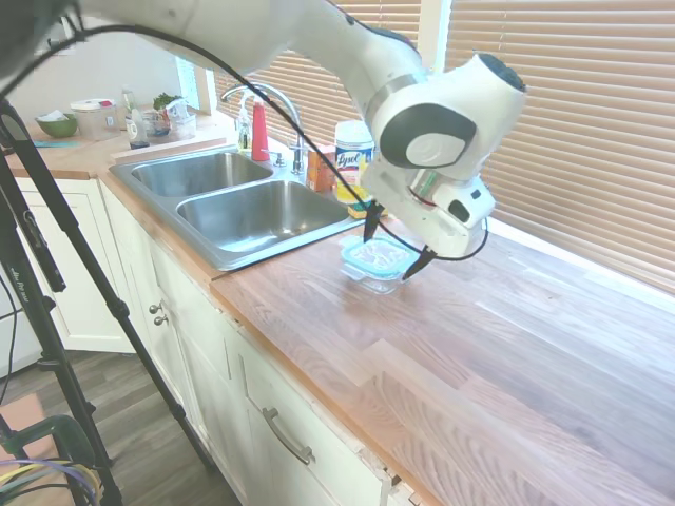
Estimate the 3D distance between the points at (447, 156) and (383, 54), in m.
0.14
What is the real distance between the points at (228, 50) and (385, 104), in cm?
18.7
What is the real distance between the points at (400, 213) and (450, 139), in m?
0.19
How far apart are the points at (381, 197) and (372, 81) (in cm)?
20.4
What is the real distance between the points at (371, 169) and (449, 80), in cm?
20.6
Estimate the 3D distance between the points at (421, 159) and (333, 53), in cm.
15.4
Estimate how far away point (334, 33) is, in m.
0.44
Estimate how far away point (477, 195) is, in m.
0.54
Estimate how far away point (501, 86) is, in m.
0.43
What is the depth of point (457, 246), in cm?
57.6
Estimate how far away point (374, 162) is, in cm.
61.3
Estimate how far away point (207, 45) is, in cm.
29.7
